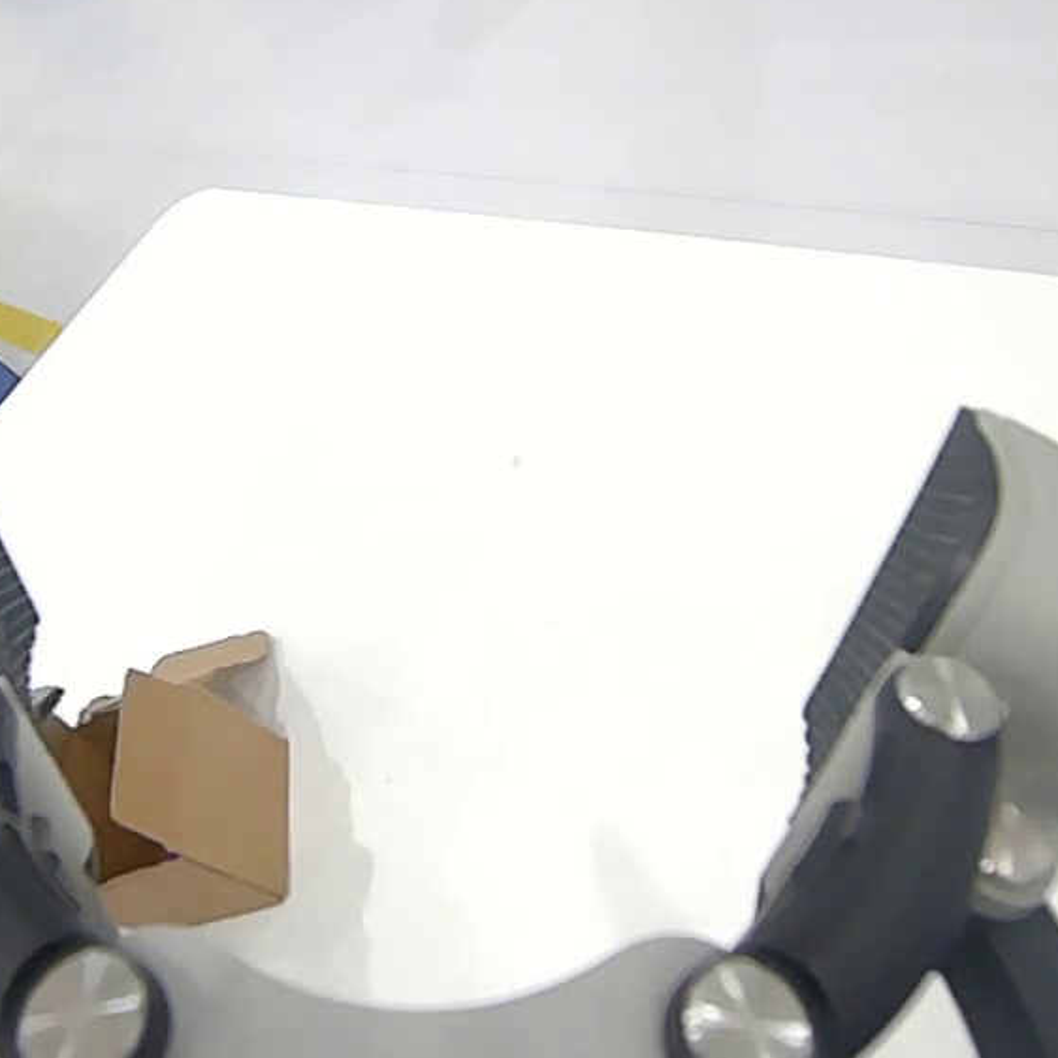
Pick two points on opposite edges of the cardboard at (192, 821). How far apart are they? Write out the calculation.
Real size ≈ 11.9 cm
Endpoints: (153, 669), (217, 917)
Size in the image = √((217 - 153)² + (917 - 669)²) = 256 px
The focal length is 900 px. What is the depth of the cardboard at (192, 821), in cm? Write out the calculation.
Distance from the camera = focal length × real size / size in the image = 900 × 11.9 / 256 = 41.8 cm
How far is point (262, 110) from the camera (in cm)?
260.8
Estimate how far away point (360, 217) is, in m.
0.747
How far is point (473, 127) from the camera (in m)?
2.076
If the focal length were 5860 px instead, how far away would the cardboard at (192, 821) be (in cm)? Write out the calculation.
Distance from the camera = focal length × real size / size in the image = 5860 × 11.9 / 256 = 272.4 cm
